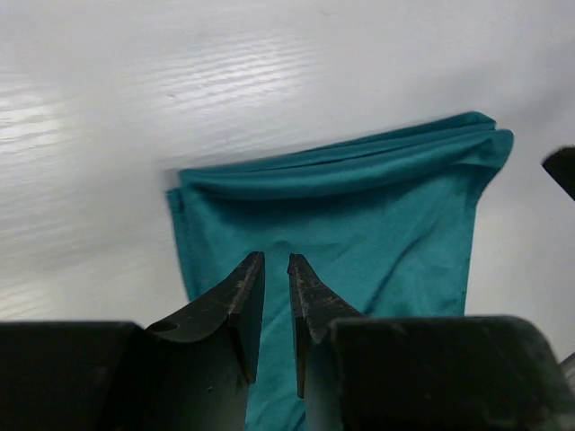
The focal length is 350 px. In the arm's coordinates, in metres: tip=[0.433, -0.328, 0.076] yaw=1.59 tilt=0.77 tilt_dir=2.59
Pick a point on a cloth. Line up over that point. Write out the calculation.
Cloth: pixel (375, 208)
Going straight down, the gripper lands at: (231, 225)
Error right in the picture: about 0.105 m
Error up in the picture: about -0.001 m
Picture right, in the arm's axes = (cos(yaw), sin(yaw)) = (cos(1.59), sin(1.59)) = (-0.019, 1.000)
Picture up, in the arm's axes = (-sin(yaw), cos(yaw)) = (-1.000, -0.019)
Move = error right * picture right + error up * picture up = 0.105 * (-0.019, 1.000) + (-0.001) * (-1.000, -0.019) = (-0.001, 0.105) m
New position = tip + move = (0.433, -0.328) + (-0.001, 0.105) = (0.432, -0.223) m
Distance to move = sqrt((-0.001)^2 + 0.105^2) = 0.105 m
Lined up already (within 0.02 m)? 0.105 >= 0.02, so no
